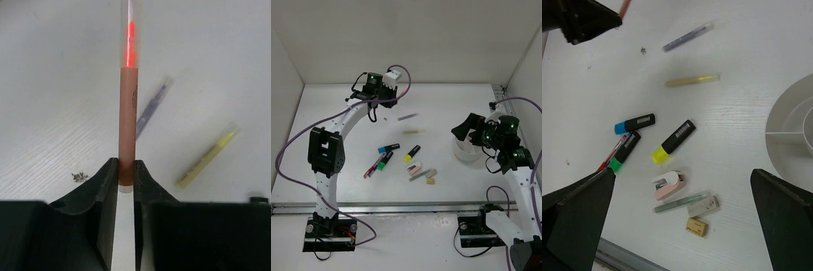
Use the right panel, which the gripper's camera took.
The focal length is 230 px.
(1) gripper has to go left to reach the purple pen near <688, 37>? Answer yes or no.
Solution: no
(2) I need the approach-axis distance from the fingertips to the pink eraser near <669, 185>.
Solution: 13.1 centimetres
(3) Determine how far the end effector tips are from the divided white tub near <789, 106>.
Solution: 20.3 centimetres
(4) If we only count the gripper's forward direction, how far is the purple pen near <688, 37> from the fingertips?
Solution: 39.6 centimetres
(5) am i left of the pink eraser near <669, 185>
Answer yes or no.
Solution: no
